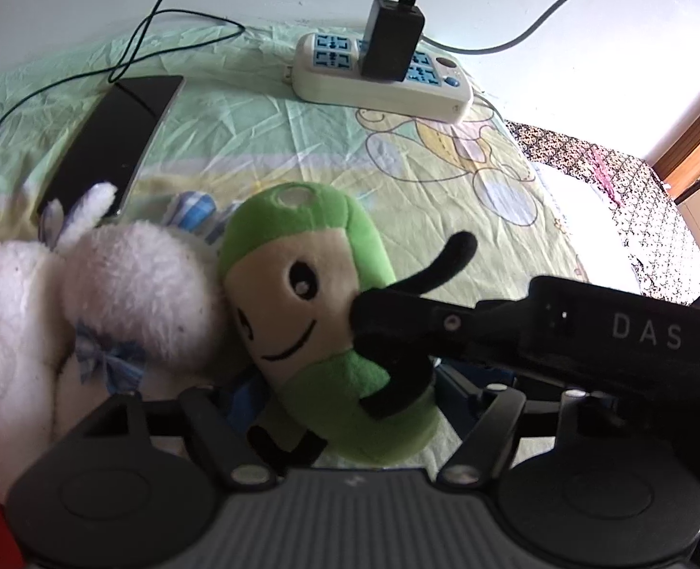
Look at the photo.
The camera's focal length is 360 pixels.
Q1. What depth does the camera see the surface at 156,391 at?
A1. 11.9 cm

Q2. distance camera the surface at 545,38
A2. 41.9 cm

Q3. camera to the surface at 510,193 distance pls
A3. 28.3 cm

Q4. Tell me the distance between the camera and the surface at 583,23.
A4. 38.3 cm

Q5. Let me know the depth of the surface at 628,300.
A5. 6.6 cm

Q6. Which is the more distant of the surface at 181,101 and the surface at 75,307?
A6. the surface at 181,101

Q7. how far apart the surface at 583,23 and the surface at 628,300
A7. 63.0 cm

